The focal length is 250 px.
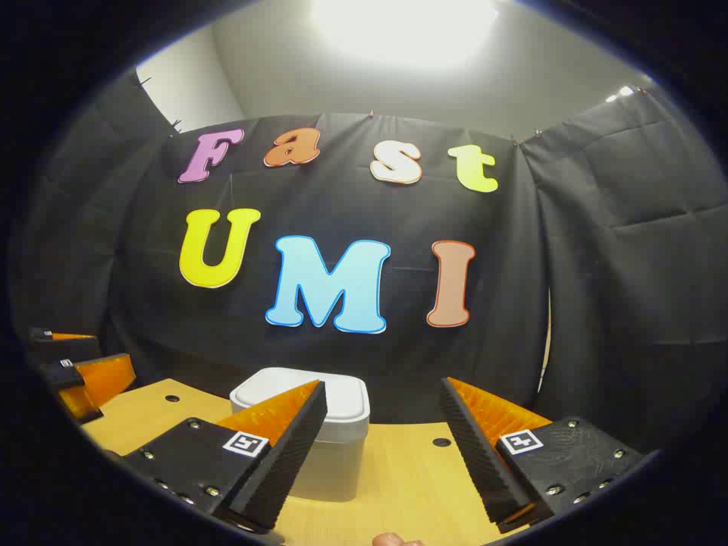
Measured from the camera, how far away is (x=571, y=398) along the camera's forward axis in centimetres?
40.3

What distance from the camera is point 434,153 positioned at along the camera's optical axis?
796 mm

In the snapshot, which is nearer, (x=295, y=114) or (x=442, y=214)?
(x=442, y=214)

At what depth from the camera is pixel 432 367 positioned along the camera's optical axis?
0.69m

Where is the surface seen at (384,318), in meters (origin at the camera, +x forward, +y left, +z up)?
(0.680, -0.057, -0.149)

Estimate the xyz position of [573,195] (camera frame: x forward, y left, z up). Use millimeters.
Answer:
(510, -651, 291)

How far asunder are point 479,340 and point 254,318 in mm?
719

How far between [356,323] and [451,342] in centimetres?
31.2

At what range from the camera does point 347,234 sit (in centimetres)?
70.7

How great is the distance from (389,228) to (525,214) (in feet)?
1.58

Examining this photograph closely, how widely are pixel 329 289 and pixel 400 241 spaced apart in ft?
0.85

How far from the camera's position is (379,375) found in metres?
0.67

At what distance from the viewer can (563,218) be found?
1.816ft

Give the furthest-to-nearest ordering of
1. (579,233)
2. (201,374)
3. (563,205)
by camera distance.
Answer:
(201,374) > (563,205) > (579,233)

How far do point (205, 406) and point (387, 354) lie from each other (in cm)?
65.7

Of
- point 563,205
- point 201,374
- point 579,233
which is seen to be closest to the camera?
point 579,233

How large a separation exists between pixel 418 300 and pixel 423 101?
1.09 m

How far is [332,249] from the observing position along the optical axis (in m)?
0.69

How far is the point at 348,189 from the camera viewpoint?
74.1 cm

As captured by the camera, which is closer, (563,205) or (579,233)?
(579,233)

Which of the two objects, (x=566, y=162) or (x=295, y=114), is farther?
(x=295, y=114)

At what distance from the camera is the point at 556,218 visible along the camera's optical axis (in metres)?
0.58

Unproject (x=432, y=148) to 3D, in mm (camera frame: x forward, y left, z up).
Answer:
(802, -256, 556)
